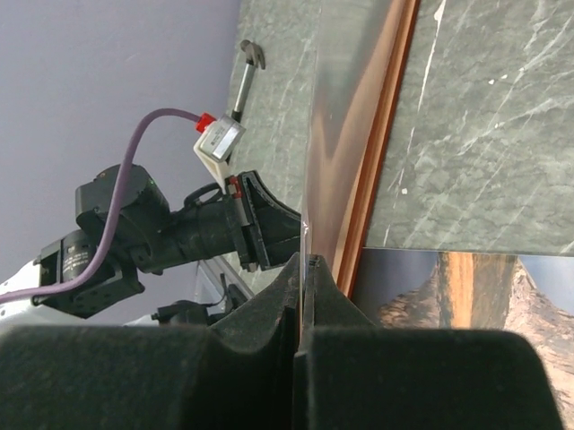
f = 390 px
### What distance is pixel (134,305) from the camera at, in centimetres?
87.4 cm

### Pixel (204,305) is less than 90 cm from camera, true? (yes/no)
yes

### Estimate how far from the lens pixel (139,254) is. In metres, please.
0.391 m

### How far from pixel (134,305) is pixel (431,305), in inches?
28.3 in

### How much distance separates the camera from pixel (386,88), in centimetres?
38.2 cm

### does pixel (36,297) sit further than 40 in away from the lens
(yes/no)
no

